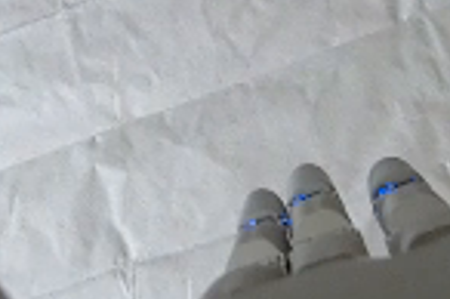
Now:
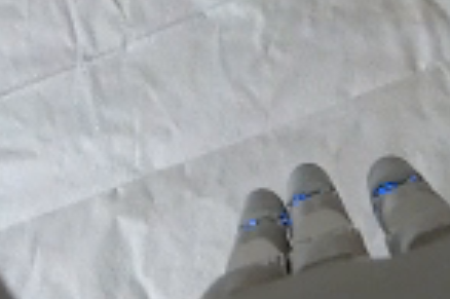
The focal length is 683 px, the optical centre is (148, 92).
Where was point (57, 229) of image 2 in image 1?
[35, 177]
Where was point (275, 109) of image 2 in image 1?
[256, 58]
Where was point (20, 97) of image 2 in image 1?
out of view
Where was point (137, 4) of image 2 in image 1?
out of view
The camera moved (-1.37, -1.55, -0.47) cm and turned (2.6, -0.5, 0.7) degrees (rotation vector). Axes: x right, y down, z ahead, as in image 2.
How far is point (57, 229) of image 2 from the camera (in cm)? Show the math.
Match in image 1: (35, 177)
Lens distortion: small, but non-square pixels can throw off triangulation
Estimated depth ≈ 64.9 cm
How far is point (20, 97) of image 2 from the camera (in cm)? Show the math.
Match in image 1: out of view, so can't triangulate
Estimated depth ≈ 68.5 cm
